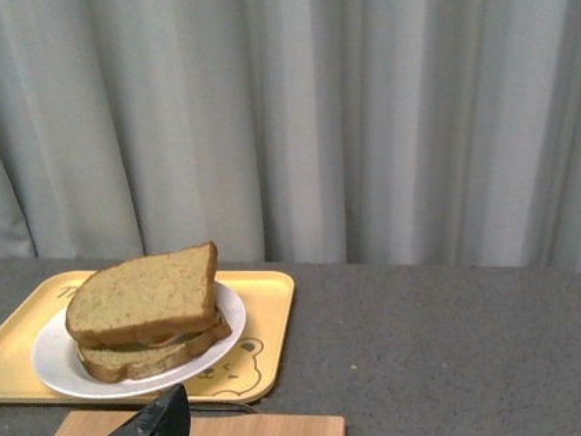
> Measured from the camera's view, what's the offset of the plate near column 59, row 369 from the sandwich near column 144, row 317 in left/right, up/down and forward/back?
left: 8.2 centimetres; down: 4.9 centimetres; forward: 0.7 centimetres
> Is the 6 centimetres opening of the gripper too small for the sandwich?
yep
